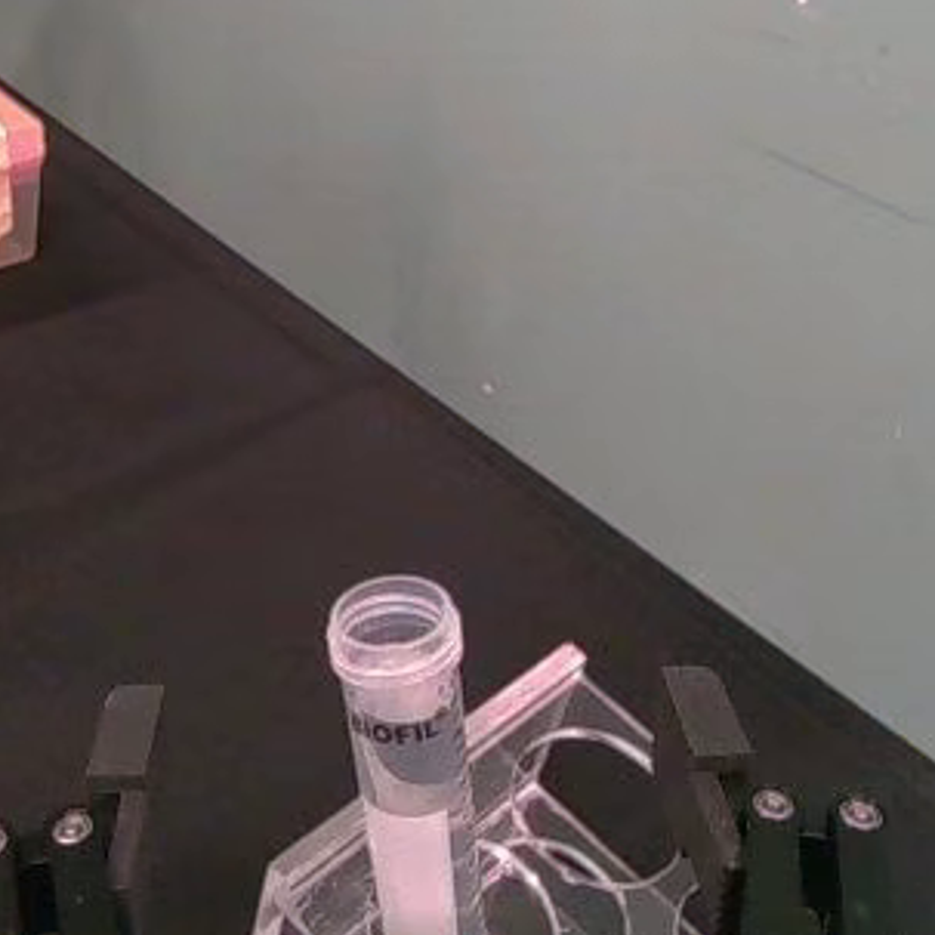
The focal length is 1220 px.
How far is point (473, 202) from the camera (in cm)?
84.3
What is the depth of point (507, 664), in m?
0.315
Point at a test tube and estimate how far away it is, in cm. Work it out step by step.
Position in the image: (396, 627)
Endpoints: (359, 774), (467, 766)
Size in pixels = √((467 - 359)² + (774 - 766)²) = 108 px
True size ≈ 1.5 cm
Depth = focal length × true size / size in pixels = 1220 × 1.5 / 108 = 16.9 cm
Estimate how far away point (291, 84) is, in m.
0.941
